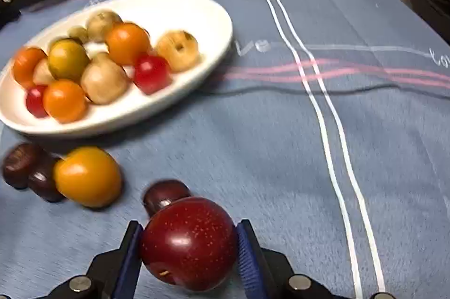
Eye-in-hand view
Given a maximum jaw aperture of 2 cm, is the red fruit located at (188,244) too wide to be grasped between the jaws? yes
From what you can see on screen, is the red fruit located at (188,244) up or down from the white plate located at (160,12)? down
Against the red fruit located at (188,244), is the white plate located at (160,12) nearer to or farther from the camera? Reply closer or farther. farther
